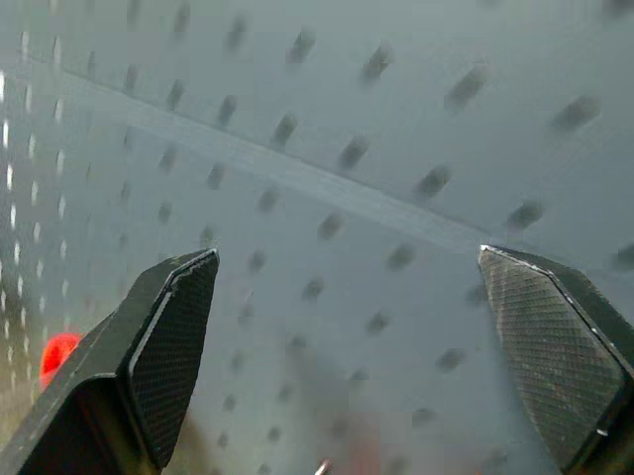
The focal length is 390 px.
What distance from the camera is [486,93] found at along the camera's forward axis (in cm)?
9.5

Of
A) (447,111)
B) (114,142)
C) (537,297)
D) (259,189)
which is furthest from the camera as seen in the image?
(114,142)

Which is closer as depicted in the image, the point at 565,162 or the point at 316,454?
the point at 565,162

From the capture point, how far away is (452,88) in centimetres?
9.8

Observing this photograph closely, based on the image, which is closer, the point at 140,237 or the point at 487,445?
the point at 487,445

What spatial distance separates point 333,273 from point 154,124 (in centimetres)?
8.6

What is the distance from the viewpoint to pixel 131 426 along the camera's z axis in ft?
0.200

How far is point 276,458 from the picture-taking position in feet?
0.515

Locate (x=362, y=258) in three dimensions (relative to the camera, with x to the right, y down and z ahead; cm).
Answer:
(1.6, 0.7, 12.1)

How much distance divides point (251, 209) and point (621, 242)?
0.104 m

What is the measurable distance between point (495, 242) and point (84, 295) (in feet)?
0.599

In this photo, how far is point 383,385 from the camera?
12.7 cm

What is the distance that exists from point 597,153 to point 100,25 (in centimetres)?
16.4

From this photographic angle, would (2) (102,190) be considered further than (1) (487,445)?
Yes

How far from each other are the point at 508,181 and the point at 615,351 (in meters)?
0.051

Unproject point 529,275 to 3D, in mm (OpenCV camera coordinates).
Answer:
(45, 8, 80)

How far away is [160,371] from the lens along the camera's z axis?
0.220 feet

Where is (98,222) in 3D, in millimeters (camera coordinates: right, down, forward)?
(-93, -6, 170)

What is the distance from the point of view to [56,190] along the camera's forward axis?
0.179 meters

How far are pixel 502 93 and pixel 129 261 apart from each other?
0.496ft

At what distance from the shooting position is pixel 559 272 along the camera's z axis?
0.247 feet

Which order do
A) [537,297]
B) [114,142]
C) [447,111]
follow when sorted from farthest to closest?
1. [114,142]
2. [447,111]
3. [537,297]

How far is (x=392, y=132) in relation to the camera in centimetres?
10.7
